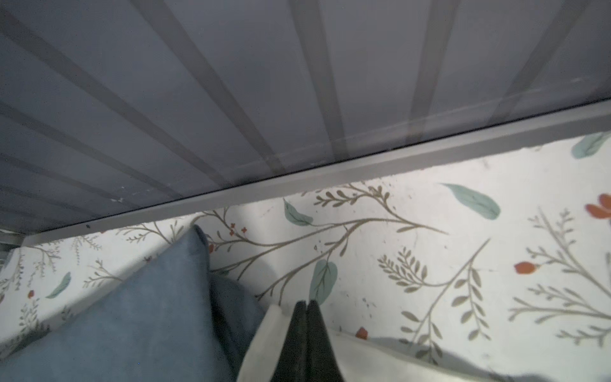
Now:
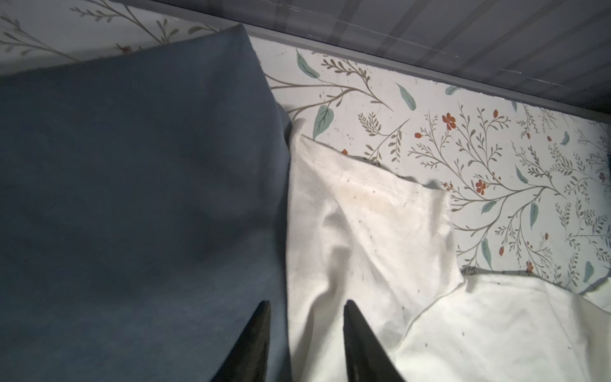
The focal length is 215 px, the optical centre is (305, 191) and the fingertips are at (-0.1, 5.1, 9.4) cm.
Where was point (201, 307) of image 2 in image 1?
out of view
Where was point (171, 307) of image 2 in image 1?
out of view
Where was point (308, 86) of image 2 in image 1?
[298, 240]
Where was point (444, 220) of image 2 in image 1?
out of view
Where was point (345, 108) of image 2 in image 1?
[354, 254]
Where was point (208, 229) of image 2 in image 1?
out of view
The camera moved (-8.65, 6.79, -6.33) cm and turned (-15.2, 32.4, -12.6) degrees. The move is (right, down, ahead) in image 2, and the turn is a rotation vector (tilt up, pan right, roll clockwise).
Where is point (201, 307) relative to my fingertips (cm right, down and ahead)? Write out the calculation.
In image 1: out of view, so can't triangulate
Depth by eye ≈ 11.6 cm
Right of the camera ≈ -5.6 cm
Down from the camera ≈ 5.9 cm
Offset = (right, down, depth) - fingertips = (-5.6, 5.9, 11.6) - (-0.1, 5.1, 9.4) = (-5.5, 0.8, 2.2) cm
If I closed now, would that point be between the fingertips? no
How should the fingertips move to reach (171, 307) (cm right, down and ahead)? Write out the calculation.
In image 1: out of view, so can't triangulate
Depth by eye ≈ 11.2 cm
Right of the camera ≈ -7.1 cm
Down from the camera ≈ 5.7 cm
Offset = (right, down, depth) - fingertips = (-7.1, 5.7, 11.2) - (-0.1, 5.1, 9.4) = (-7.0, 0.6, 1.8) cm
If I closed now, would that point be between the fingertips? no
